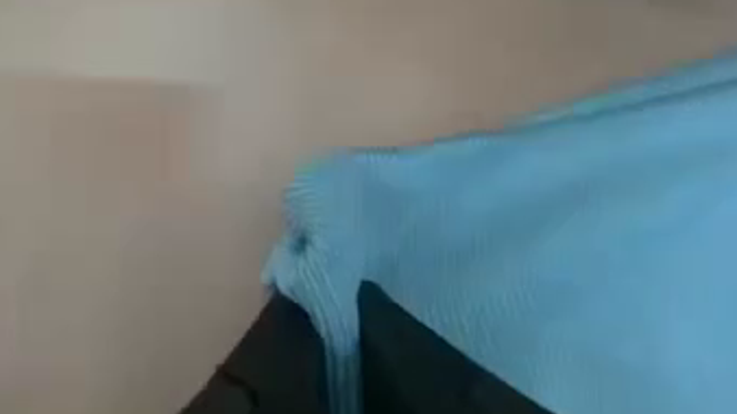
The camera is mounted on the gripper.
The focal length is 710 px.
How far away from the viewer does pixel [260, 397] sit, in centimeters? Use a full sentence.
Pixel [260, 397] appears at a camera distance of 6.8cm.
Taking depth into account, what's the distance between pixel [639, 410] and pixel [97, 51], in centimeters? Use a full sentence.
Measured point to point, pixel [639, 410] and pixel [97, 51] are 11.2cm apart.
Could you tell me how far apart pixel [260, 397] and pixel [404, 99] really are, in centimeters? Use a full sentence.
The Euclidean distance from pixel [260, 397] to pixel [404, 99] measures 7.4cm.
Identify the one closer to the camera: pixel [465, 1] or pixel [44, 238]. Use a full sentence.
Looking at pixel [465, 1] and pixel [44, 238], the camera sits closer to pixel [44, 238].
